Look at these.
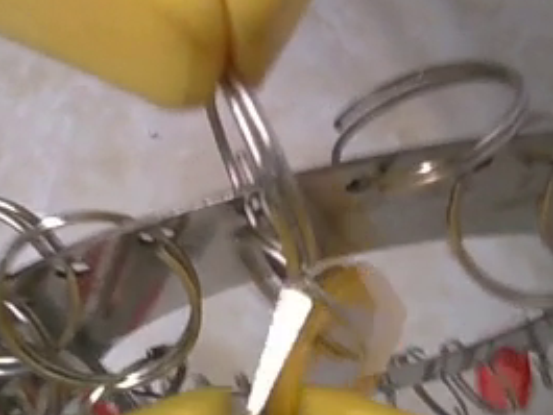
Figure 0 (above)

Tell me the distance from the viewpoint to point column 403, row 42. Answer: Roughly 372 millimeters from the viewpoint.
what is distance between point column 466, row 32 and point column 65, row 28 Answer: Roughly 331 millimeters in a straight line.
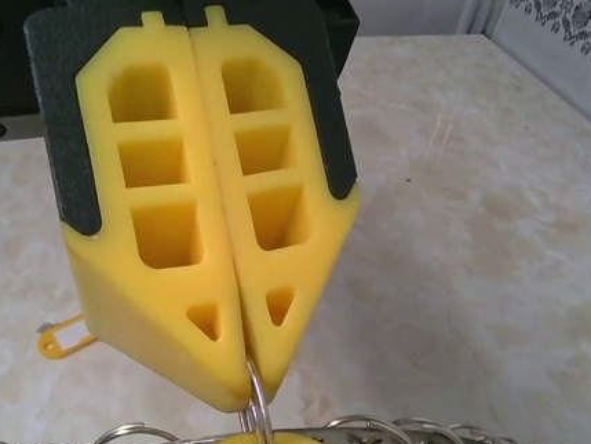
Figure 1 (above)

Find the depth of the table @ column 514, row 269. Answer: Somewhere near 433 millimeters.
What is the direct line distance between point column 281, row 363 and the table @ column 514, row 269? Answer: About 389 millimeters, straight-line.
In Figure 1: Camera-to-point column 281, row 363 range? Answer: Looks like 86 millimeters.
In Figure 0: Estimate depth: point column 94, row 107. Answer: 359 millimeters or so.
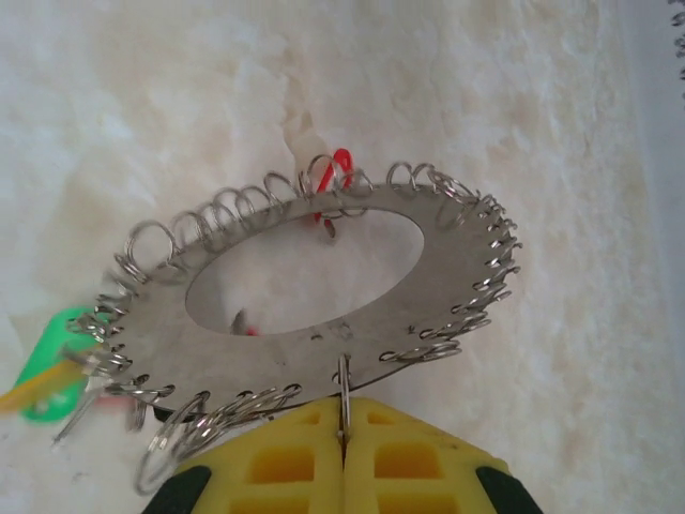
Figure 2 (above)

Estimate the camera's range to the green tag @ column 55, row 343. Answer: 152 millimeters from the camera.
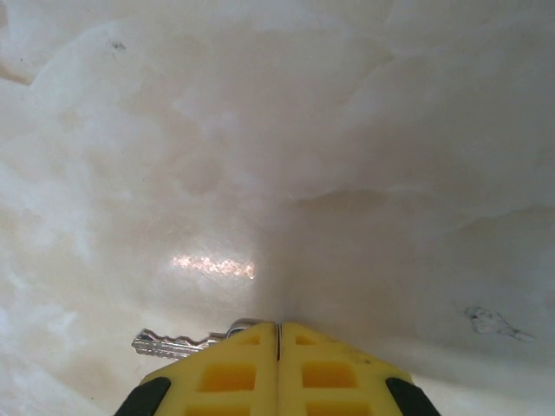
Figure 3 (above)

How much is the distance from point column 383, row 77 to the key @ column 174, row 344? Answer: Somewhere around 97 millimeters.
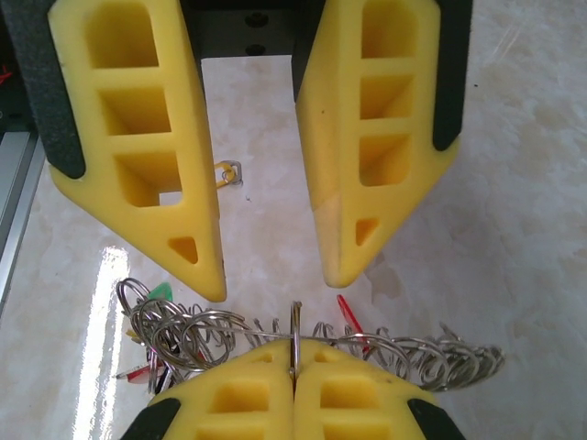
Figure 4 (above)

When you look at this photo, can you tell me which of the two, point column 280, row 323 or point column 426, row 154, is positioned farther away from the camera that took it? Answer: Point column 280, row 323 is deeper.
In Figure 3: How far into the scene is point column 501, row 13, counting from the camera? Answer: The depth is 65 millimeters.
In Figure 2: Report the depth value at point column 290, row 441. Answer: Maybe 71 millimeters.
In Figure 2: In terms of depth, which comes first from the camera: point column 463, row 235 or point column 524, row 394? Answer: Pretty sure it's point column 463, row 235.
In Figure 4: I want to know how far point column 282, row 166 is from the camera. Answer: I'd estimate 329 millimeters.
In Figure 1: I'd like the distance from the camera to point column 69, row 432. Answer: Around 283 millimeters.
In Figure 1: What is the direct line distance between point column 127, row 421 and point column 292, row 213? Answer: My estimate is 243 millimeters.
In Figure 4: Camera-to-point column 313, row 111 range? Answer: The depth is 89 millimeters.
